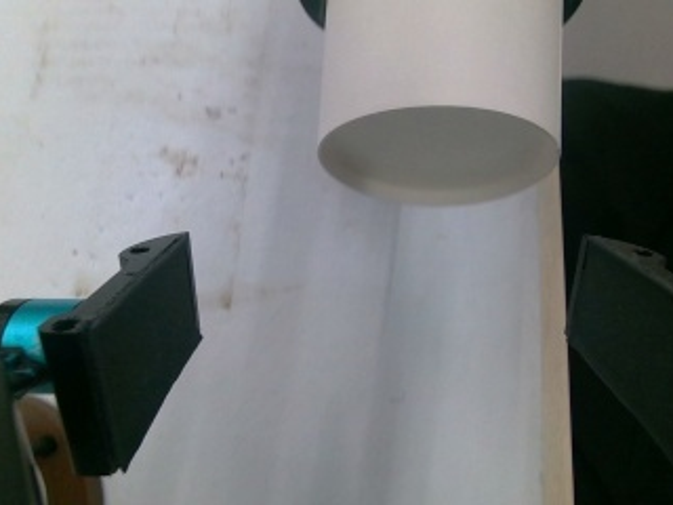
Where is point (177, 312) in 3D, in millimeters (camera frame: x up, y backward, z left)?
(-12, -93, 32)

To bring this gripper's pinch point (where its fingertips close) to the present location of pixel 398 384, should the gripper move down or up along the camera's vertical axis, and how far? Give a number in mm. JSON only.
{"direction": "down", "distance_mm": 49}

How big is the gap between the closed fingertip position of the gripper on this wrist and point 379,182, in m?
0.028

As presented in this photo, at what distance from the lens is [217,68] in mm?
241

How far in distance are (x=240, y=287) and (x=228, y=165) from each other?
62 mm

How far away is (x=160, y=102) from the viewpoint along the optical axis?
0.237m

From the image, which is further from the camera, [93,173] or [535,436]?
[93,173]

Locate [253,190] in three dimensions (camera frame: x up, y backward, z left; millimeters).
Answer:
(30, -222, 40)

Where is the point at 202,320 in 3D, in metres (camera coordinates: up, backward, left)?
(-0.031, -0.206, 0.060)

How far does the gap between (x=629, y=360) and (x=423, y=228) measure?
135 mm

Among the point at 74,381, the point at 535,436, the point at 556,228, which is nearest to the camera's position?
the point at 74,381

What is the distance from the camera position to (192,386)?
19.9cm

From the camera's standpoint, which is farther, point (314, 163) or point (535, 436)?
point (314, 163)

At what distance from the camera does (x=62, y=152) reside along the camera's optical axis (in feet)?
0.757

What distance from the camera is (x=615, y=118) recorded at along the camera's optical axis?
0.346m

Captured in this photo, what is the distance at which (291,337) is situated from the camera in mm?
203

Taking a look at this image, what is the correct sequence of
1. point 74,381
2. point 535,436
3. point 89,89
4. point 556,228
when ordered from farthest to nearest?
point 89,89 > point 556,228 > point 535,436 > point 74,381

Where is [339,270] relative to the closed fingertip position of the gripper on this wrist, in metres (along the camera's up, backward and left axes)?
(-0.001, -0.097, 0.009)

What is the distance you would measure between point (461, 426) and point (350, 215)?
10.5 cm

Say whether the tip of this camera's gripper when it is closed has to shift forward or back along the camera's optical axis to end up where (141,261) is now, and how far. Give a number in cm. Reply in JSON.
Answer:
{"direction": "back", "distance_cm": 2.7}

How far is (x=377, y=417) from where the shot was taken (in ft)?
0.632

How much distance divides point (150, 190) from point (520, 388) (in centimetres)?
19.4

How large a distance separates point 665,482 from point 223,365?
0.287 meters

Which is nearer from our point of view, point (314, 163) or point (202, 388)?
point (202, 388)

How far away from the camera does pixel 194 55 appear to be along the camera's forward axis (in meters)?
0.243

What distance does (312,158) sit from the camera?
0.739 ft

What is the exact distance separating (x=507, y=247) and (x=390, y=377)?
81mm
